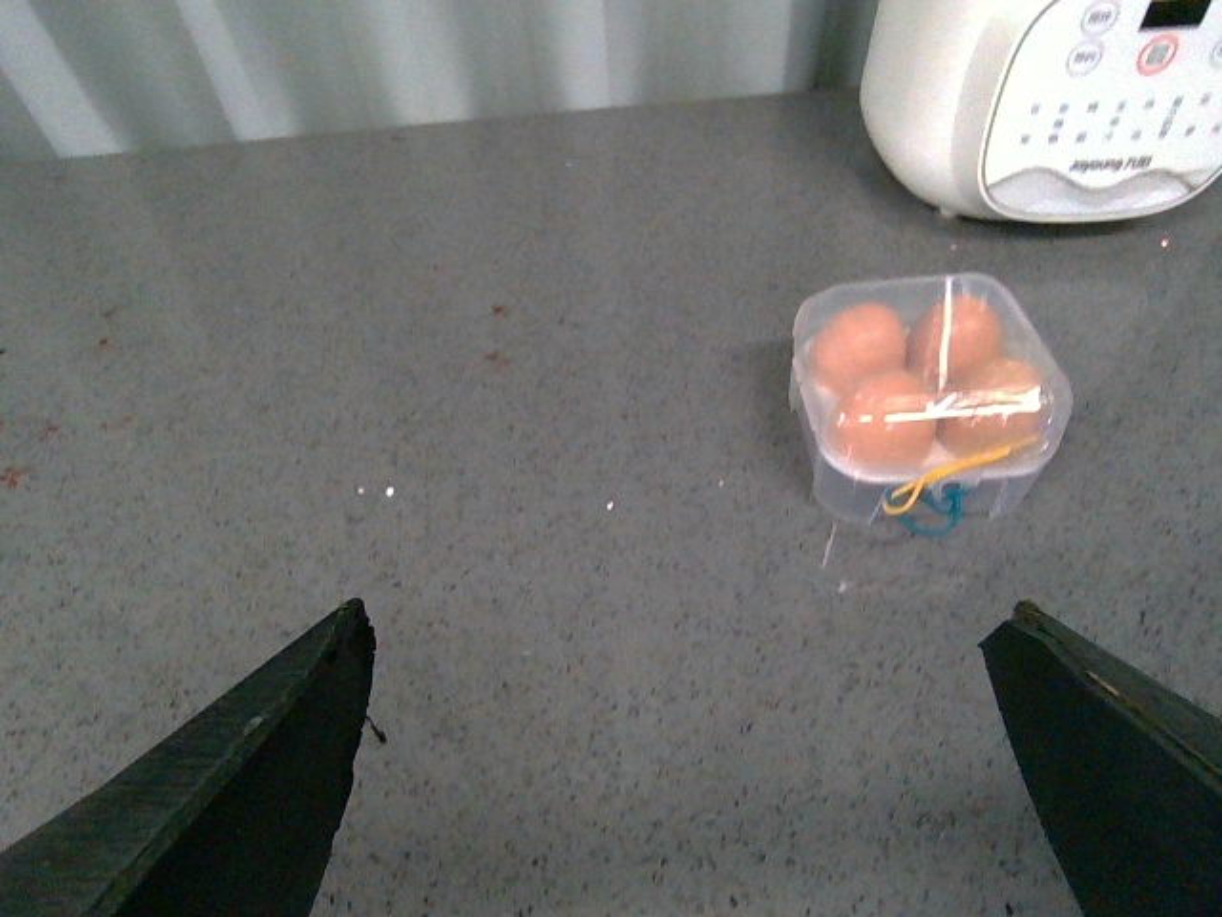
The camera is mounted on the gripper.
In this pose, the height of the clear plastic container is 6.4 cm.
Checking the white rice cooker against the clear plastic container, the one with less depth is the clear plastic container.
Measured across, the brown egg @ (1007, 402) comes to 4.2 cm.
